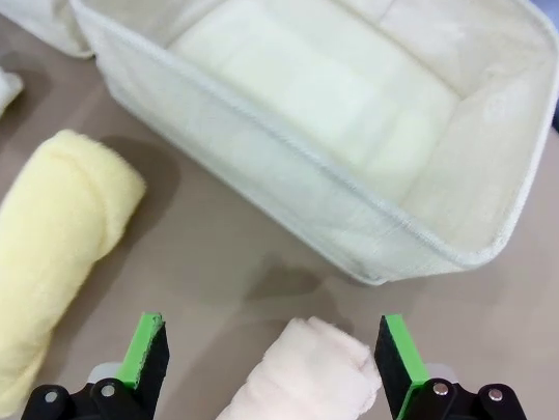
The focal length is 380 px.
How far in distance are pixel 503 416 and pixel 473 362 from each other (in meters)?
0.256

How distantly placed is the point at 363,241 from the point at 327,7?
233 millimetres

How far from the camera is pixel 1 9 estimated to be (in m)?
0.261

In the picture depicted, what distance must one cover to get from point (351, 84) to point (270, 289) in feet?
0.600

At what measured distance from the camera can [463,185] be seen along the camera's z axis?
22.8cm

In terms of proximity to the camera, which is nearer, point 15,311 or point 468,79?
point 15,311

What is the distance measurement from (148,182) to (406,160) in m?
0.208

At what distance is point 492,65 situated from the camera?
26.1 cm

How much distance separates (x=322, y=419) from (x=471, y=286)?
18.0 centimetres

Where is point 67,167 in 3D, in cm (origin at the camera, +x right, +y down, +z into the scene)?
(-12.5, -2.6, 19.7)

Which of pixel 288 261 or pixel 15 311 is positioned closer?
pixel 15 311

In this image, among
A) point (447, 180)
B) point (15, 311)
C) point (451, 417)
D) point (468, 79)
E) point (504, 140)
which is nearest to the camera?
point (451, 417)

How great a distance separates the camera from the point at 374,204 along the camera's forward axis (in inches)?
6.58

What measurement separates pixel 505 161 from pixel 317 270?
155 mm

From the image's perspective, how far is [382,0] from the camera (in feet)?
0.956

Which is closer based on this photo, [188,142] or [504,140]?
[504,140]

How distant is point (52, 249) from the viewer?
0.640 ft

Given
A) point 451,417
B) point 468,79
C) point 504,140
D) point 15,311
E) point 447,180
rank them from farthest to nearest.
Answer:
point 468,79 > point 447,180 > point 504,140 > point 15,311 > point 451,417

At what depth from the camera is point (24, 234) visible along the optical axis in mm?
187

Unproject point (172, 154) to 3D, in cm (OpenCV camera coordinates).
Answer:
(-8.2, -4.3, 27.8)

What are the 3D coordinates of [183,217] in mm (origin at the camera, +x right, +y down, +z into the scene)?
(-71, 5, 272)

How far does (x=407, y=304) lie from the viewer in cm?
28.4

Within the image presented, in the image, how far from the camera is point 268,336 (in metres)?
0.268
